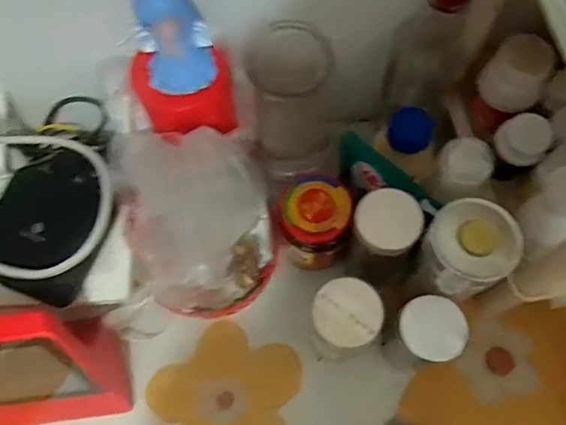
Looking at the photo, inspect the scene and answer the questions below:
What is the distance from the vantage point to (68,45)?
0.661 metres

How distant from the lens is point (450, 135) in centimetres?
53.1

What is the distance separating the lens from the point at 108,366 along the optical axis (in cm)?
54.1

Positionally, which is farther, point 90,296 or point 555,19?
point 90,296

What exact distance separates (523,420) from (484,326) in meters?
0.100

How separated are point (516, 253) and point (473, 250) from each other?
0.034 meters

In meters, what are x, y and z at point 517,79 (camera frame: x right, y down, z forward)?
(0.216, -0.123, 0.476)

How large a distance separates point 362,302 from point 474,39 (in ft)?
0.858

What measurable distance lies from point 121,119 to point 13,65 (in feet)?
0.786

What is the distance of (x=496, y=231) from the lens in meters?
0.407

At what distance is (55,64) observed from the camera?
659 millimetres

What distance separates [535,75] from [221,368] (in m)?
0.421

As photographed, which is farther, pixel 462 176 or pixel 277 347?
pixel 277 347

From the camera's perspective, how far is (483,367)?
549 mm

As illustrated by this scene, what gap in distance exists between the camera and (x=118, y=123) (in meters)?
0.506

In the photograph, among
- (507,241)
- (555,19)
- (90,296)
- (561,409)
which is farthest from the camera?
(561,409)

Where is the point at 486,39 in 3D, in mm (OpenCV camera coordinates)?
(185, -157, 469)

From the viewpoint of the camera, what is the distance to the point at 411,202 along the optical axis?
0.457m

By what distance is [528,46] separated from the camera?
0.454 m

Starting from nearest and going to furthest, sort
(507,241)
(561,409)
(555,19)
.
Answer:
(555,19) → (507,241) → (561,409)

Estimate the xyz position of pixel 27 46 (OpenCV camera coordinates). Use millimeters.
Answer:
(-316, -205, 638)

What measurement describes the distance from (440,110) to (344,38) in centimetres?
12.2

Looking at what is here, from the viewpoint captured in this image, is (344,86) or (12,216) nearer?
(12,216)
